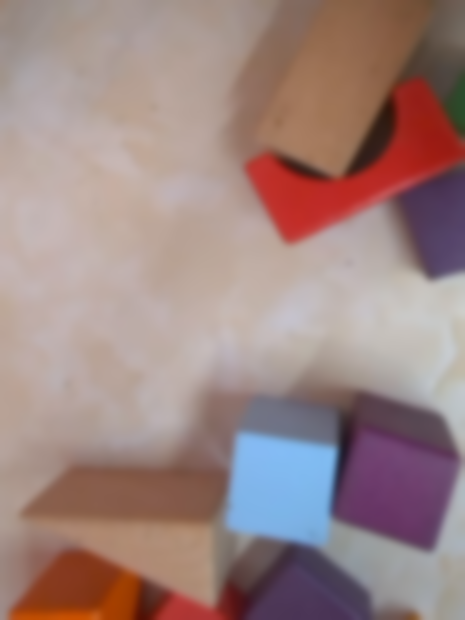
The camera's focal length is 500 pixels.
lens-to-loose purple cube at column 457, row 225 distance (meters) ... 0.152
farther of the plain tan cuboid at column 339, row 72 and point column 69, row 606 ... point column 69, row 606
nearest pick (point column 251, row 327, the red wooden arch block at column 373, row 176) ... red wooden arch block at column 373, row 176
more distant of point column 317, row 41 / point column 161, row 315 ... point column 161, row 315
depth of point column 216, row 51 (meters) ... 0.173
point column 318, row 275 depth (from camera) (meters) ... 0.181
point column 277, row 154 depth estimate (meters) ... 0.153
